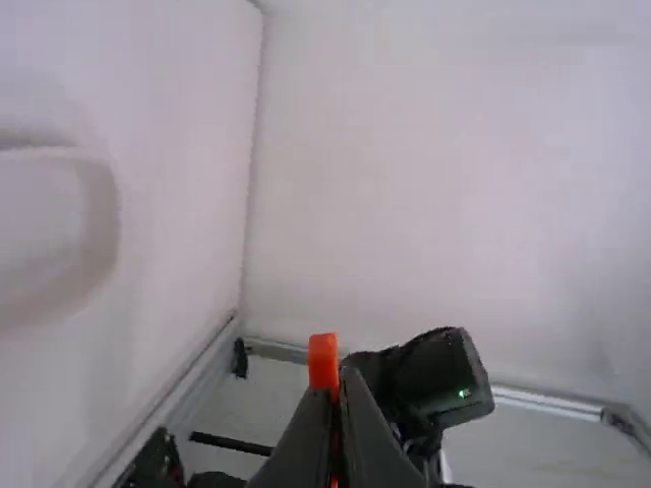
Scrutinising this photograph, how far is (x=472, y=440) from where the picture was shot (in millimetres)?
1030

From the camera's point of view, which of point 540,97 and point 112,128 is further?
point 540,97

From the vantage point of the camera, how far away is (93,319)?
449 mm

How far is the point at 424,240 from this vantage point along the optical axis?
941mm

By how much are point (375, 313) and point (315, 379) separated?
0.936 metres

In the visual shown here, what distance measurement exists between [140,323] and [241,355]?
40.5cm

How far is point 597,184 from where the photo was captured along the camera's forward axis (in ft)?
2.852

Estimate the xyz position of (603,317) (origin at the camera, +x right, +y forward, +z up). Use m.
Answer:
(0.641, 0.936, -0.167)

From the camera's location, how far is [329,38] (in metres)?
0.856

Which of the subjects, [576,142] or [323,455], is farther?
[576,142]

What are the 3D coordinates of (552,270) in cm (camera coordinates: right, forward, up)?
(51.2, 92.4, -5.4)

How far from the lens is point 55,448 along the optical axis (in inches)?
16.68

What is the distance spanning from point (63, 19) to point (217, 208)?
441 mm

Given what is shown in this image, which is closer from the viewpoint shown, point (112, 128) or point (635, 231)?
point (112, 128)

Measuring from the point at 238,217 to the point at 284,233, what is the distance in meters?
0.121

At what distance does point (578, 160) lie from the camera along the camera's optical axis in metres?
0.862

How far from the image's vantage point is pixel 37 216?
34.7 cm

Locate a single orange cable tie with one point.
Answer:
(322, 364)
